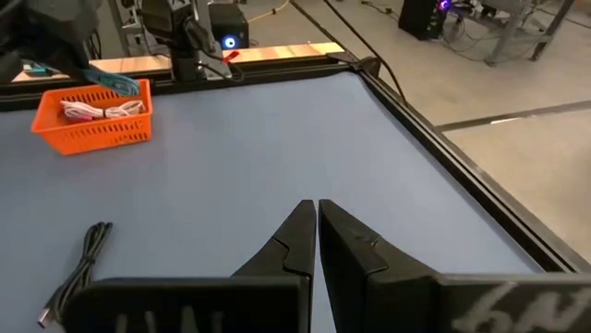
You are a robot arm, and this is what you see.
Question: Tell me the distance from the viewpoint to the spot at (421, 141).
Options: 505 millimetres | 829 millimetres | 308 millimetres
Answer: 505 millimetres

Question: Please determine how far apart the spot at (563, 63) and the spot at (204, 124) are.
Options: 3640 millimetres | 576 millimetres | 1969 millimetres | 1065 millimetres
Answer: 3640 millimetres

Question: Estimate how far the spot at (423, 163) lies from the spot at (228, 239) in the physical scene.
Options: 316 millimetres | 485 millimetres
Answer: 316 millimetres

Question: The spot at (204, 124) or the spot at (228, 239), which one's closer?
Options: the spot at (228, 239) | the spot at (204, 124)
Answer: the spot at (228, 239)

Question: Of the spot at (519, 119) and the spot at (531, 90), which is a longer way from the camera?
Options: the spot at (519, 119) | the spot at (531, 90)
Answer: the spot at (531, 90)

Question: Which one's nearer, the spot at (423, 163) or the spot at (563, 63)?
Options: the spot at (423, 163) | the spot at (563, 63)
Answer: the spot at (423, 163)

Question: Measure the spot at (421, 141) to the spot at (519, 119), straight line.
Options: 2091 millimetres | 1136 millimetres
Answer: 2091 millimetres

